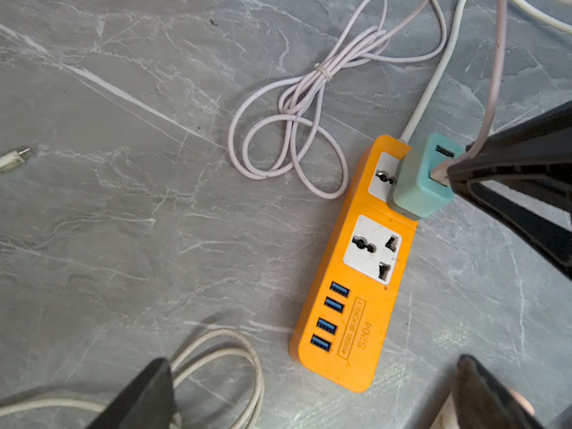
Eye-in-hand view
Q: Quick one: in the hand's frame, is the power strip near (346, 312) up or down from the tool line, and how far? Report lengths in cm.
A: Down 8.7 cm
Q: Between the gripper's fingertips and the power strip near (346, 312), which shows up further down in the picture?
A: The gripper's fingertips
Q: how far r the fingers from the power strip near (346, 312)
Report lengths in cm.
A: 13.5 cm
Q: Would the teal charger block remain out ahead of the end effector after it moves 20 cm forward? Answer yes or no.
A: No
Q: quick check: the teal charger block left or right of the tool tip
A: Right
